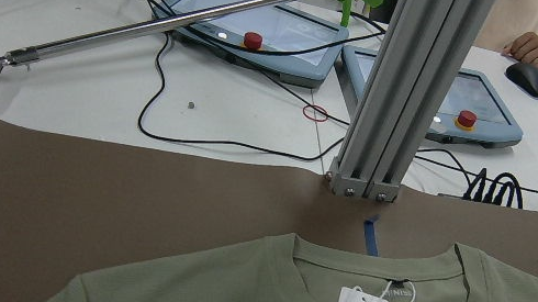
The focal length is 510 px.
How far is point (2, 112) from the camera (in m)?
0.647
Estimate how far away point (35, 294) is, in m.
0.357
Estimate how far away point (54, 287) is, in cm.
36.5
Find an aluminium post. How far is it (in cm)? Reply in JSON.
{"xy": [417, 73], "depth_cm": 41.8}
